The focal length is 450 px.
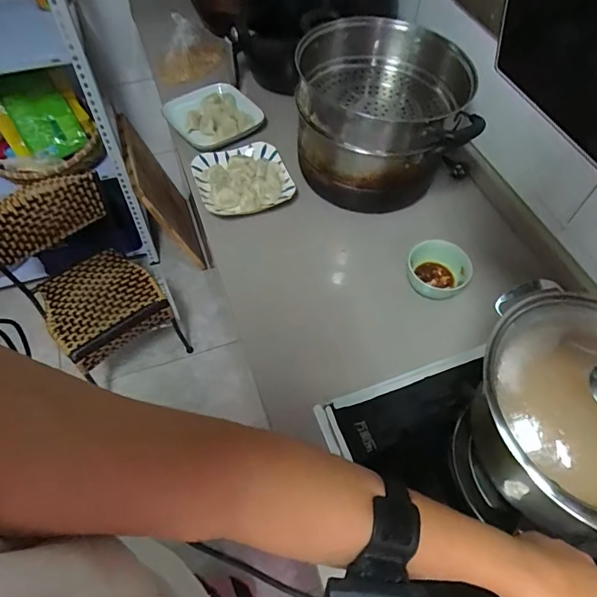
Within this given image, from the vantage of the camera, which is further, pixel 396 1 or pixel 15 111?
pixel 15 111

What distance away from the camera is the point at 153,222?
1.524 metres

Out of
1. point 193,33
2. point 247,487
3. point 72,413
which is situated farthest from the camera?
point 193,33

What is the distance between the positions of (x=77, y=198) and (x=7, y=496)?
3.999 ft

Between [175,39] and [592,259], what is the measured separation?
3.328 feet

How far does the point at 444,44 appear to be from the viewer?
28.78 inches

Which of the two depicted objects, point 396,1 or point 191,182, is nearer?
point 191,182

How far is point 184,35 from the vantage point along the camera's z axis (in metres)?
1.024

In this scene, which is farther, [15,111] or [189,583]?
[15,111]

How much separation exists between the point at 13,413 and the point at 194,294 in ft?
4.876

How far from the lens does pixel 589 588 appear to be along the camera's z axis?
0.339 metres

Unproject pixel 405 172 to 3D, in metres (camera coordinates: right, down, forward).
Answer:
(0.187, -0.221, 0.784)

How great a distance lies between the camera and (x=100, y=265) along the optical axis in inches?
53.96

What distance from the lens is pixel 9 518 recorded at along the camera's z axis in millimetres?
210

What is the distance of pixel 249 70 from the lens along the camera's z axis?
1.097 m

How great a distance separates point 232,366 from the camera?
1474 mm

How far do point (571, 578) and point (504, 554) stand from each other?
5.6 cm

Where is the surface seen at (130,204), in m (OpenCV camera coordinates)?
(-0.551, -0.308, 1.472)

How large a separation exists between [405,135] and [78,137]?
1018 mm

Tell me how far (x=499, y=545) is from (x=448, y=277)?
53.7cm

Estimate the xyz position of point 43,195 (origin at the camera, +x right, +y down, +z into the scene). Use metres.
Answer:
(-0.697, -0.283, 1.224)

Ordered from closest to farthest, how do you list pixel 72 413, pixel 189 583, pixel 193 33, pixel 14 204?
pixel 72 413
pixel 189 583
pixel 193 33
pixel 14 204

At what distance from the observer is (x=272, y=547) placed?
324mm
